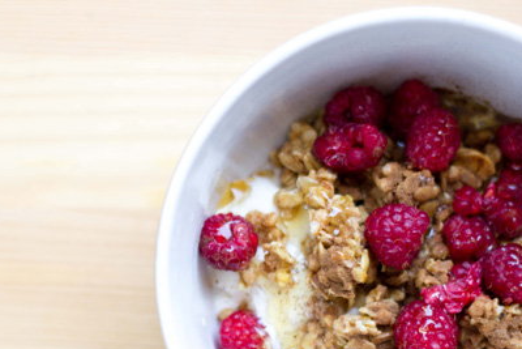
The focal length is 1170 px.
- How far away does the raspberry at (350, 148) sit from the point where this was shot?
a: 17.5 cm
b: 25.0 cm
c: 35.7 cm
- c
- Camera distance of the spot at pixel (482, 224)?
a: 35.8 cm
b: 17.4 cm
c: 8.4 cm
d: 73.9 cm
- a
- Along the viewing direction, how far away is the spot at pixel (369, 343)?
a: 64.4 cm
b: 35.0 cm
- b
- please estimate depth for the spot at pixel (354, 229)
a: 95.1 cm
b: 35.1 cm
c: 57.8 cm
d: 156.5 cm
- b
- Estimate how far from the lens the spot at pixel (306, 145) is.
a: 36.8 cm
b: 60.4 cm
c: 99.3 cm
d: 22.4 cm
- a
